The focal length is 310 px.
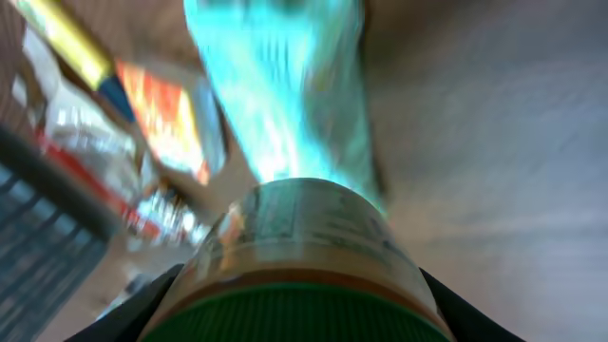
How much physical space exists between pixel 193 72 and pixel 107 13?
0.07 m

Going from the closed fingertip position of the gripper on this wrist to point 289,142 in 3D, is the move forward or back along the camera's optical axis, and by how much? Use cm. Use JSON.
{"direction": "forward", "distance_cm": 5.6}

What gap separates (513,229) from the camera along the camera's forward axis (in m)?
0.15

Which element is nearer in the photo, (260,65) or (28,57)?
(260,65)

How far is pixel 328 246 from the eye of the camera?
6.9 centimetres

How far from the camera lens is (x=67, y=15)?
19.0 centimetres

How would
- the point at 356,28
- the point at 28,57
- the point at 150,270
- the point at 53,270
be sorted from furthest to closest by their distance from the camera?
the point at 150,270 > the point at 53,270 > the point at 28,57 > the point at 356,28

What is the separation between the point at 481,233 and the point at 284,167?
0.369ft

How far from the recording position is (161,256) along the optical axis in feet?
1.79

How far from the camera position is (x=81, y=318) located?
759 millimetres

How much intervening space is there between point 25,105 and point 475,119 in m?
0.43

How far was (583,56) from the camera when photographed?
95 mm

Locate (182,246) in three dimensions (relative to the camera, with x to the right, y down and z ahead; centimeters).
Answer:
(-17.2, 11.2, 44.4)

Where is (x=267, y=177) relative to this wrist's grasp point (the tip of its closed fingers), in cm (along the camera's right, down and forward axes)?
(-2.0, -3.0, 8.8)

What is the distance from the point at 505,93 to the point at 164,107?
0.528 feet

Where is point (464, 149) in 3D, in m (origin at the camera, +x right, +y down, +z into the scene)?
(0.072, -0.009, 0.136)

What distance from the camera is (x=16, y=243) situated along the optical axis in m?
0.43

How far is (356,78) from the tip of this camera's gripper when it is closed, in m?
0.08

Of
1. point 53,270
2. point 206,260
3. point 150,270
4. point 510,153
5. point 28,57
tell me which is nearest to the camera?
point 206,260

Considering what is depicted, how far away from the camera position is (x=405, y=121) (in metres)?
0.14

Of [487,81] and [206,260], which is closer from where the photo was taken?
[206,260]

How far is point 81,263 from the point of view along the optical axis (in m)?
0.49

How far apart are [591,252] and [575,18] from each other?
0.11 m

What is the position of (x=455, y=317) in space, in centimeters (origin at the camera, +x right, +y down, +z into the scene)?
(3.2, 3.1, 6.4)

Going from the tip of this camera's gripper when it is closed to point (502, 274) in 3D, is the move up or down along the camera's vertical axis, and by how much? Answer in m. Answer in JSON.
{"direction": "down", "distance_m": 0.027}

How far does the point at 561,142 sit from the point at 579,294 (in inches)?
4.12
